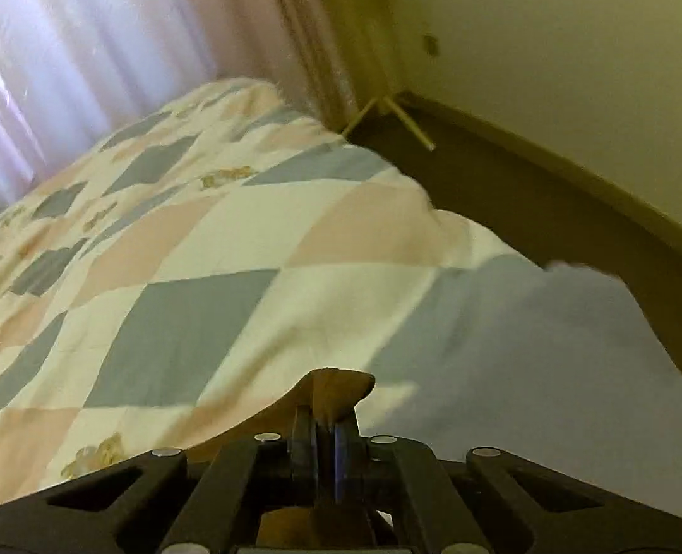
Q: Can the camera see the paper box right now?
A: No.
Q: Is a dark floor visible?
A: Yes.
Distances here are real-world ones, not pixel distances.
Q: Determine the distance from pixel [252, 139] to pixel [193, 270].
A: 248 mm.
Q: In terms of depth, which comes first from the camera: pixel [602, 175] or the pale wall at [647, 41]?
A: The pale wall at [647, 41].
